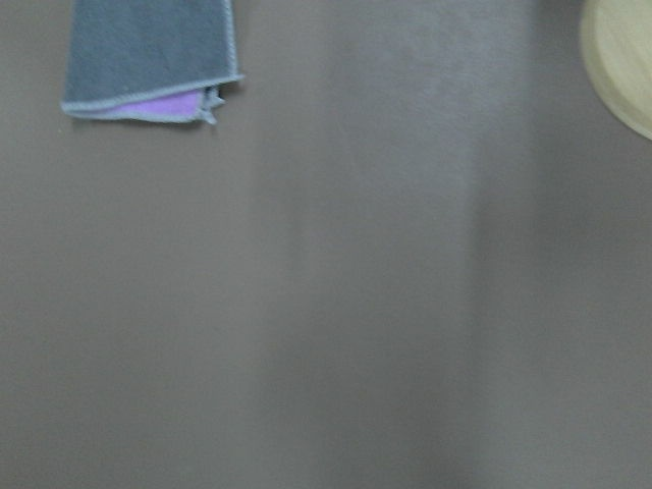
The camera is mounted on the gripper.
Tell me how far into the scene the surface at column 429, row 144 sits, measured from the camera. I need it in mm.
304

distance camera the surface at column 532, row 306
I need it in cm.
28.4

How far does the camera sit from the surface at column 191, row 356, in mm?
324

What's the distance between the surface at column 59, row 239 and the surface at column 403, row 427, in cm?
28.0

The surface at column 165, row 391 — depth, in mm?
326

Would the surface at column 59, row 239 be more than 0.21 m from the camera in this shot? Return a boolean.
true

